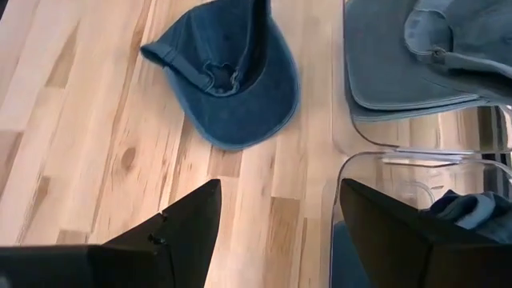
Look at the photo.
Which vertical rule-of-thirds line is the grey cloth near (478, 212) nearer to: left or right? Format: JSON
Answer: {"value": "right"}
Which side of the hat near (221, 53) is its far side from the gripper, right or left, as the camera sees it? Format: JSON
Answer: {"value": "left"}
Would the grey cloth near (478, 212) be cut away before the middle if you cropped the photo bit by bit from its left side? Format: JSON
Answer: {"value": "no"}
